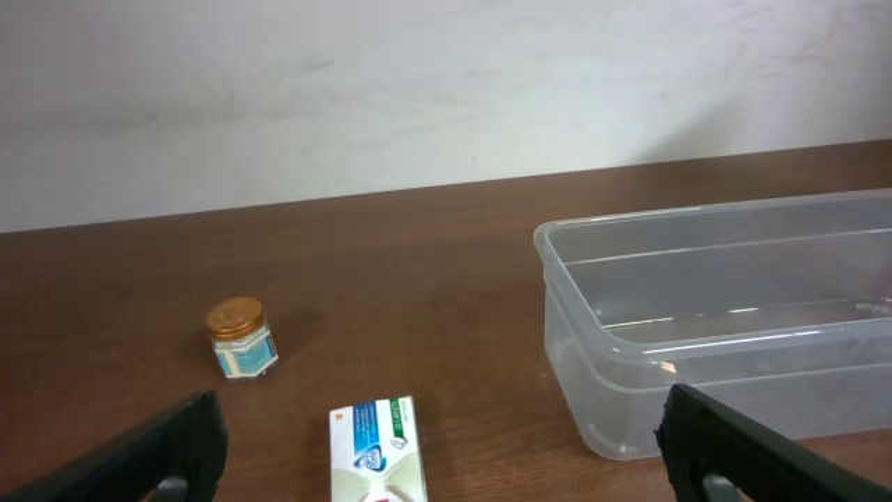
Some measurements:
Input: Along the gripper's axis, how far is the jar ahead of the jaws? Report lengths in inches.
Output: 7.4 inches
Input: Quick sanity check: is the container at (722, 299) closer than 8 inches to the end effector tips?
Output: No
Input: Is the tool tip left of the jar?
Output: No
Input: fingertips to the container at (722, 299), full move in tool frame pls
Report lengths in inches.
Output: Right by 8.3 inches, down by 4.4 inches, forward by 8.9 inches
